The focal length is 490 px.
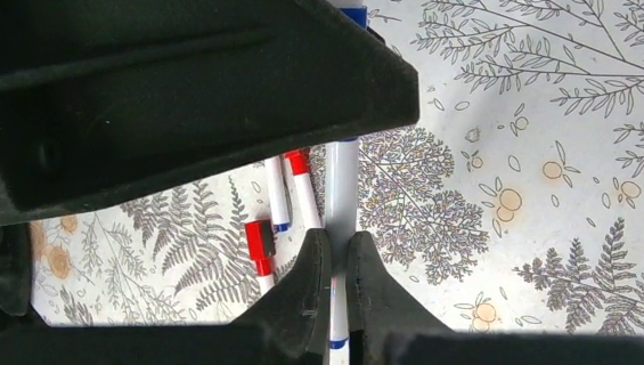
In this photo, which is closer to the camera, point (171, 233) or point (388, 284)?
point (388, 284)

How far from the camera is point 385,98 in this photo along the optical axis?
0.343 feet

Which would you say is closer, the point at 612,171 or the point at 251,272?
the point at 612,171

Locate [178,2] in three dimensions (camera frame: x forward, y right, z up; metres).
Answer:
(0.089, -0.026, 0.032)

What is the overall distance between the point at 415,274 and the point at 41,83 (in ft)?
0.705

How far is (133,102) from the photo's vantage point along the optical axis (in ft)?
0.310

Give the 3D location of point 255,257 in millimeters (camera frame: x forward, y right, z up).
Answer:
(304, -40, -46)

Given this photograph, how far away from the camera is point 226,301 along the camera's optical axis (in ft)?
1.100

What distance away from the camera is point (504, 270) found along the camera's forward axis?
244 millimetres

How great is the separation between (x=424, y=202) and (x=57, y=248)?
32.2 centimetres

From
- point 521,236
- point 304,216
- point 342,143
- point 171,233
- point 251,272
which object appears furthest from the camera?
point 171,233

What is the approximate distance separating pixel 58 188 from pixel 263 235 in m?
0.216

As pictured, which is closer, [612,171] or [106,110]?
[106,110]

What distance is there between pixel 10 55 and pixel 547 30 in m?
0.216

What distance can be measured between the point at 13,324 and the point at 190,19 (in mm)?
466

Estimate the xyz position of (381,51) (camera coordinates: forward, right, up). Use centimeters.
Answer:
(10.1, 1.2, 2.7)

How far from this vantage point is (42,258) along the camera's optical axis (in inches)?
17.07

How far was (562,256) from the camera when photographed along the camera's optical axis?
9.04 inches

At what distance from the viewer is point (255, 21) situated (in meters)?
0.093

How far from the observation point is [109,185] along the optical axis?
91 millimetres

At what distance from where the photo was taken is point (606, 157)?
0.217m

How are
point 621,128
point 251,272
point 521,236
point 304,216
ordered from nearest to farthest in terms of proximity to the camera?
point 621,128, point 521,236, point 304,216, point 251,272

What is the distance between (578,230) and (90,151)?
0.211 meters
